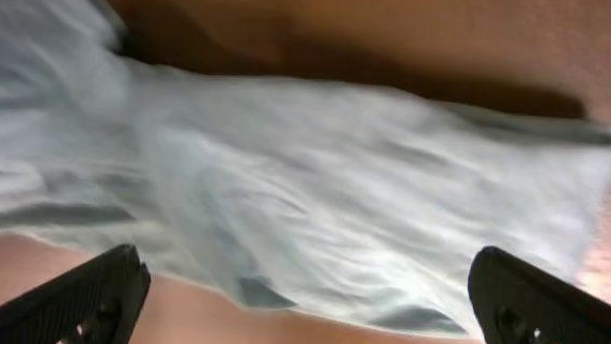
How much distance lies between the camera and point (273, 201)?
0.569 feet

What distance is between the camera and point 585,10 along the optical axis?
151 millimetres

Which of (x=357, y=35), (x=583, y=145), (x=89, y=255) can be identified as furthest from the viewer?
(x=89, y=255)

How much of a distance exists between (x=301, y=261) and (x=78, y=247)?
0.18 meters

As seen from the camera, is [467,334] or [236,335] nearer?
[467,334]

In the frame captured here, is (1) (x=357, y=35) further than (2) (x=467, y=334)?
No

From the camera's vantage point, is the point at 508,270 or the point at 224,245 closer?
the point at 508,270

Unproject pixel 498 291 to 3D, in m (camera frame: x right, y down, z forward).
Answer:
(0.047, 0.029, 0.083)

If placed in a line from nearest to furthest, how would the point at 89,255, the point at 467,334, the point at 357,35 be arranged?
the point at 357,35 → the point at 467,334 → the point at 89,255

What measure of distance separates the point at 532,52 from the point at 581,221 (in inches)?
3.17

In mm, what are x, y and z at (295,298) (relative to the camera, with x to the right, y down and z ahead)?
(-6, 72, 199)

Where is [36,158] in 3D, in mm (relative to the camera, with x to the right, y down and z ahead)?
(-158, -8, 203)

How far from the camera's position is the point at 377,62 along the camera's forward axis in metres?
0.18

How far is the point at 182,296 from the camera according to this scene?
0.27m

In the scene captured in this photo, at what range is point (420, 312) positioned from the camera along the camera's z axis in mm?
218

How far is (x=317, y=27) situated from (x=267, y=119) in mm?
56

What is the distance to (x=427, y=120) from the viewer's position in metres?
0.15

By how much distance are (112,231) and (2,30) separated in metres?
0.14

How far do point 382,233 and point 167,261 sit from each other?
0.17 meters

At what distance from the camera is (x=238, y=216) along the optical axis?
18.2 cm

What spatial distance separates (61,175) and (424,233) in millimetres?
216

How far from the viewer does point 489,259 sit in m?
0.09

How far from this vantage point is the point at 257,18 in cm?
17.9
